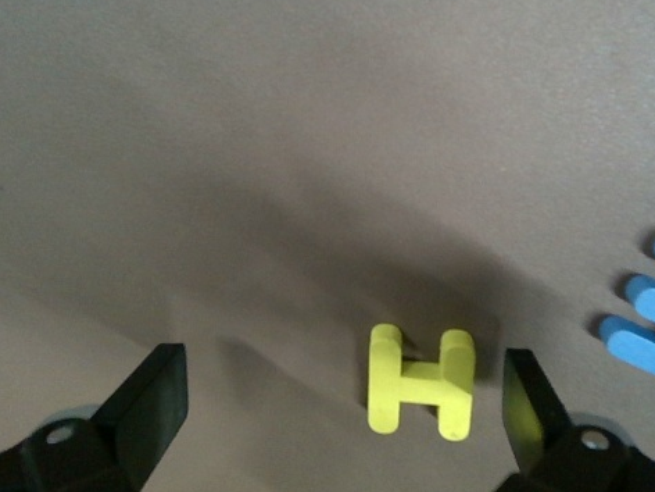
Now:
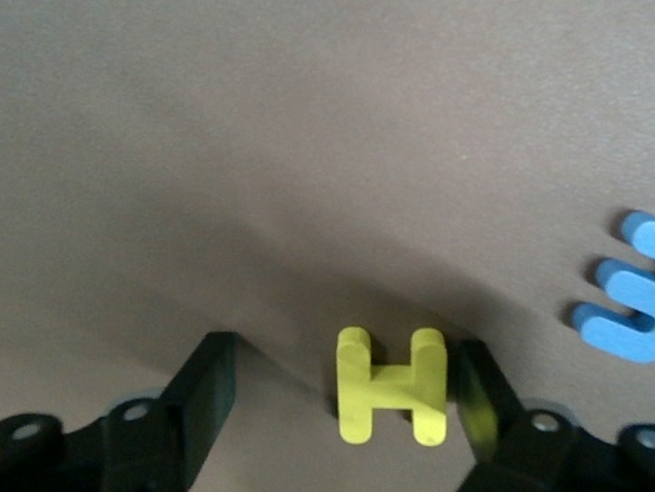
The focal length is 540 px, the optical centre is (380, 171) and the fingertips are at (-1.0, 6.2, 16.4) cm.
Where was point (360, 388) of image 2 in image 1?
[389, 383]
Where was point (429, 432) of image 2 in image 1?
[453, 428]
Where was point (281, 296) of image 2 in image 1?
[309, 278]
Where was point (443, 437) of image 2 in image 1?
[466, 433]
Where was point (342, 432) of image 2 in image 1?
[370, 422]
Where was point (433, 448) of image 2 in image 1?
[456, 442]
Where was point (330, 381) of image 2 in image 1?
[362, 375]
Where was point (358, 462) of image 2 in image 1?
[384, 450]
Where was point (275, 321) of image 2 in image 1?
[302, 303]
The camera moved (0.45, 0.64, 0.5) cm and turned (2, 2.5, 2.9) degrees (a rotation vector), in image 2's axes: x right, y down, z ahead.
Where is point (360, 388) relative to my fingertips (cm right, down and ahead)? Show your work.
In image 1: (389, 383)
Lens distortion: small
Without the rotation = (389, 383) rotated by (-2, -2.5, -2.9) degrees = (377, 405)
Parallax in x = 377 - 360 = 17 px
Pixels from centre = 377 - 380 = -3 px
Depth = (focal length * move right - pixels from centre * move ahead) / parallax = (540 * 0.45 - (-3) * 0.5) / 17 = (243 - (-1.5)) / 17 = 244.5 / 17 = 14.4 cm
Right of the camera = (x - centre x) * depth / focal length = (360 - 380) * 14.4 / 540 = -0.5 cm
Down from the camera = (y - centre y) * depth / focal length = (388 - 171) * 14.4 / 540 = 5.8 cm
From the fingertips = (right, down, depth) - fingertips = (-0.5, 5.8, 14.4) - (-1.0, 6.2, 16.4) = (0.5, -0.4, -2.0) cm
Between the fingers? yes
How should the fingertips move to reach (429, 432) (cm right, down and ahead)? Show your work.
In image 1: (453, 428)
Lens distortion: small
Without the rotation = (453, 428) rotated by (-2, -2.5, -2.9) degrees = (444, 447)
Parallax in x = 444 - 429 = 15 px
Pixels from centre = 444 - 380 = 64 px
Depth = (focal length * move right - pixels from centre * move ahead) / parallax = (540 * 0.45 - 64 * 0.5) / 15 = (243 - 32) / 15 = 211 / 15 = 14.1 cm
Right of the camera = (x - centre x) * depth / focal length = (429 - 380) * 14.1 / 540 = 1.3 cm
Down from the camera = (y - centre y) * depth / focal length = (432 - 171) * 14.1 / 540 = 6.8 cm
From the fingertips = (right, down, depth) - fingertips = (1.3, 6.8, 14.1) - (-1.0, 6.2, 16.4) = (2.3, 0.6, -2.3) cm
Between the fingers? maybe
